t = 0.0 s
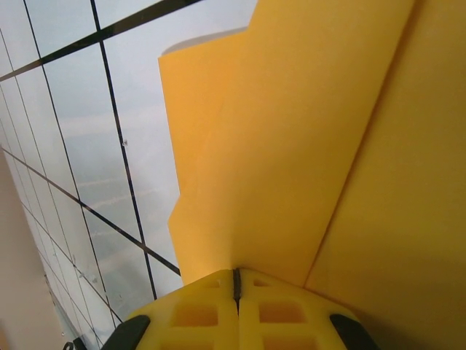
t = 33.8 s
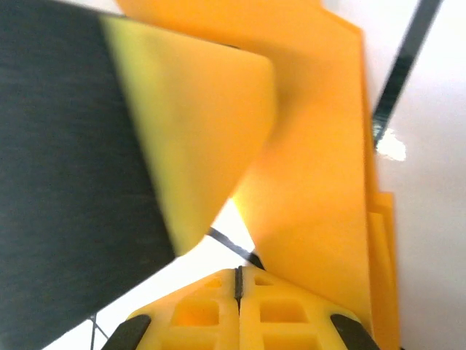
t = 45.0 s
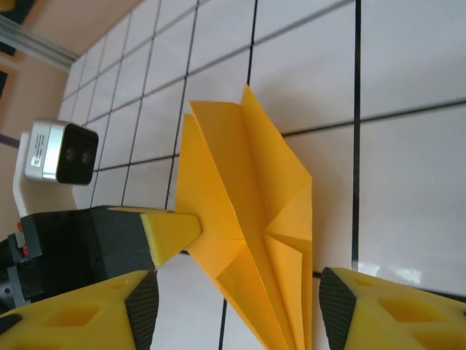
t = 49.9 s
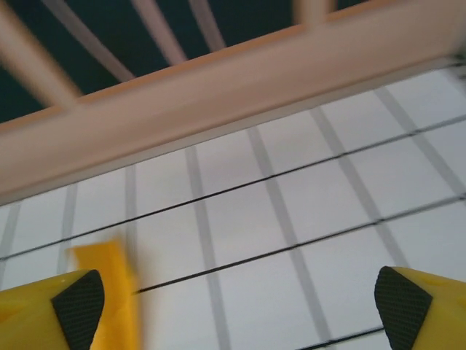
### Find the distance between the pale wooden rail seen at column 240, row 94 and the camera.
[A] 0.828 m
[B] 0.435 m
B

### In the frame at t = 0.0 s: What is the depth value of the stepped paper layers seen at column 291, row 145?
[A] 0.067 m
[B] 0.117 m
A

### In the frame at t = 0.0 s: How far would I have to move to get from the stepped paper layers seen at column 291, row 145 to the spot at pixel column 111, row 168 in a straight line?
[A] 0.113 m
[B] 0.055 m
A

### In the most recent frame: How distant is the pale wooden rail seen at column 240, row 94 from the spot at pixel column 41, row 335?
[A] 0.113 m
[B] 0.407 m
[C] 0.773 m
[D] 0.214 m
B

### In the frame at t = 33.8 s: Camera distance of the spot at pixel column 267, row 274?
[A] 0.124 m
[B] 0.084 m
B

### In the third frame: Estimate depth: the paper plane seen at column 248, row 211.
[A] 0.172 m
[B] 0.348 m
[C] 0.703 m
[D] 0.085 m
A

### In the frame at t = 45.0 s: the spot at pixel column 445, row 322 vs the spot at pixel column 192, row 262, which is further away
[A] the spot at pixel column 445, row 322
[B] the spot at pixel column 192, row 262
B

